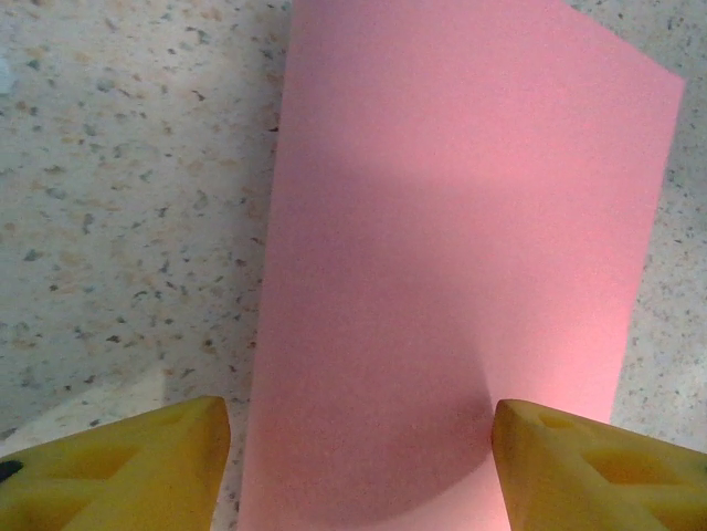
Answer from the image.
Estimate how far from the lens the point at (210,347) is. 0.118 metres
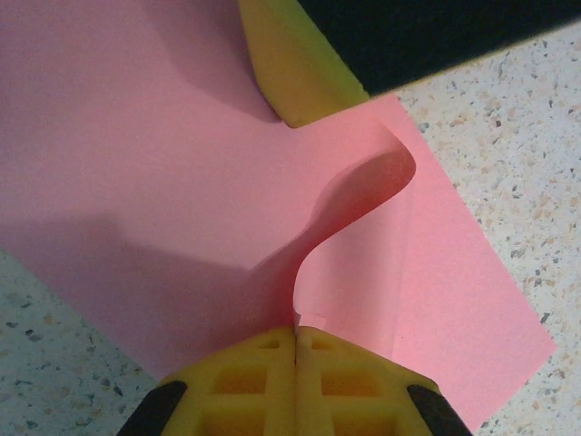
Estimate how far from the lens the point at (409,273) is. 0.110 metres
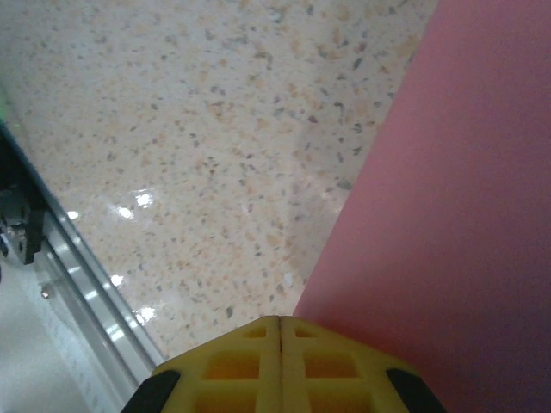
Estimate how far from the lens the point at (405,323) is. 0.079 metres
